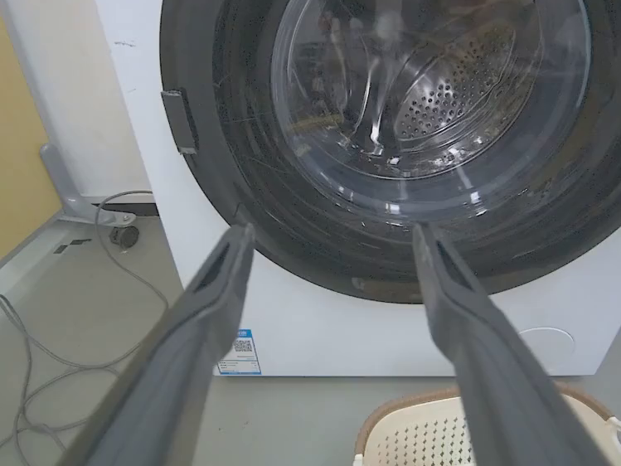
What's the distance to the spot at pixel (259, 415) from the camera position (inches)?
25.7 in
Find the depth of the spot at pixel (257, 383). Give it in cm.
69.9 cm
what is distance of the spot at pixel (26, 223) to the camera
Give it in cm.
99.2 cm
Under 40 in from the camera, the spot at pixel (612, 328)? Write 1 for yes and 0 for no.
1
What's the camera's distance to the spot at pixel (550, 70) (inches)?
14.9 in
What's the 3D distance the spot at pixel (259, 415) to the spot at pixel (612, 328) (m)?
0.540 m
